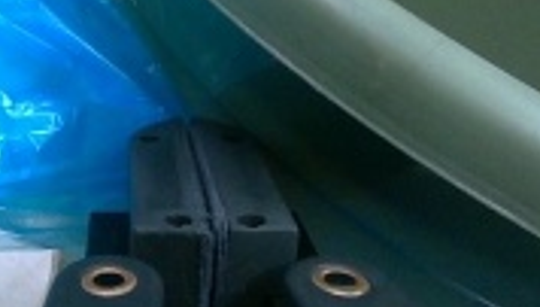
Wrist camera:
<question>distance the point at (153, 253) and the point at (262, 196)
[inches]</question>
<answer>0.7in</answer>
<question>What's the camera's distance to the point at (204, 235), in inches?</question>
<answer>3.1in</answer>
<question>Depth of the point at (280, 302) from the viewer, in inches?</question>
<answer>2.9in</answer>
